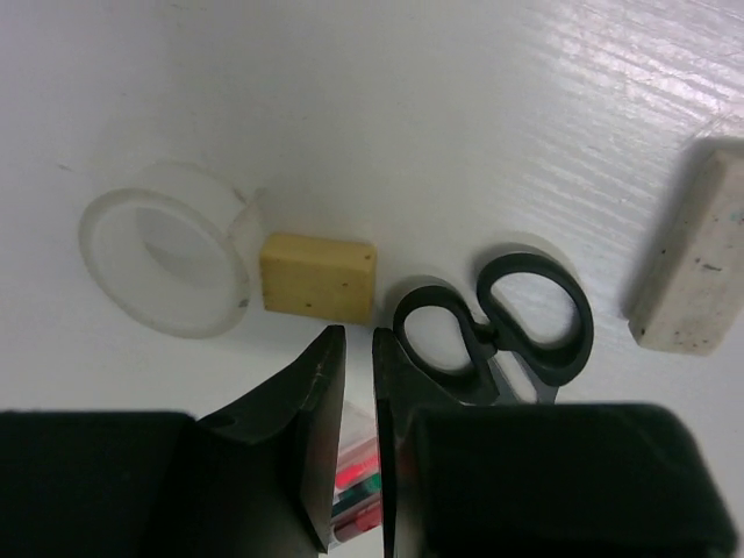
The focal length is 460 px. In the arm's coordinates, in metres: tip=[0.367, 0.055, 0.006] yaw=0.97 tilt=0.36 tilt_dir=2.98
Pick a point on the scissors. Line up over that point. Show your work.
Scissors: at (553, 365)
Going straight down, the gripper lands at: (359, 329)
Offset right in the image ≈ 0.063 m
Offset up in the image ≈ -0.003 m
Image right, in the arm's axes = (cos(yaw), sin(yaw)) = (cos(0.97), sin(0.97)) = (0.565, 0.825)
Image up, in the arm's axes = (-sin(yaw), cos(yaw)) = (-0.825, 0.565)
Move = offset right × image right + offset up × image up = 0.063 × (0.565, 0.825) + (-0.003) × (-0.825, 0.565) = (0.038, 0.050) m
New position = tip + move = (0.367, 0.055) + (0.038, 0.050) = (0.405, 0.105) m
Length of the move = √(0.038² + 0.050²) = 0.063 m
Lined up before the move (within 0.02 m)? 0.063 ≥ 0.02, so no
